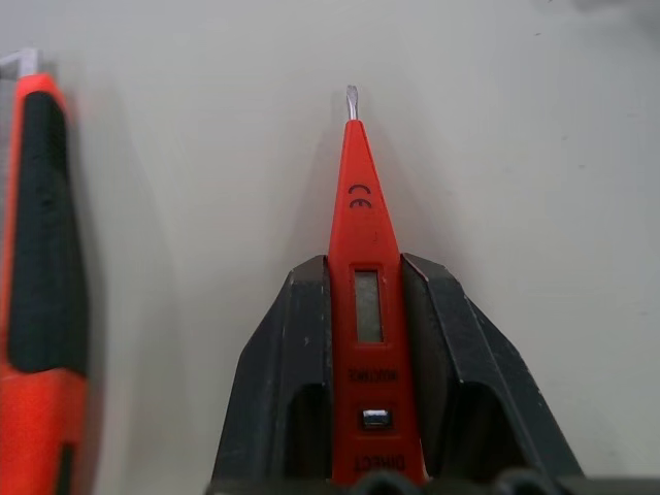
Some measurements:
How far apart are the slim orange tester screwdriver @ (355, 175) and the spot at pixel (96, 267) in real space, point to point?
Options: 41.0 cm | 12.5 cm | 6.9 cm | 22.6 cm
6.9 cm

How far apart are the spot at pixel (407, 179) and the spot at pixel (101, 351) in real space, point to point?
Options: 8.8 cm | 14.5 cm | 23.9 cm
8.8 cm

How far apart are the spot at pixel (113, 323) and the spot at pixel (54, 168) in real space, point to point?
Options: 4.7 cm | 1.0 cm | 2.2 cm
4.7 cm

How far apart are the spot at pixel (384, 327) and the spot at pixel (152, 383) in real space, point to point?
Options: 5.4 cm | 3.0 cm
5.4 cm

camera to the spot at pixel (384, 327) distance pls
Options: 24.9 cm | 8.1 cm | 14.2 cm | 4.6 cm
8.1 cm

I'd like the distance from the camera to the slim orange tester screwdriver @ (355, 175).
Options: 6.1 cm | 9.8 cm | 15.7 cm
9.8 cm

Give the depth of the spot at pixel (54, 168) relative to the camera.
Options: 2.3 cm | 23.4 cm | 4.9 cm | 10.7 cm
10.7 cm

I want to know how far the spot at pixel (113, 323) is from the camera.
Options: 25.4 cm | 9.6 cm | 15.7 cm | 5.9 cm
9.6 cm

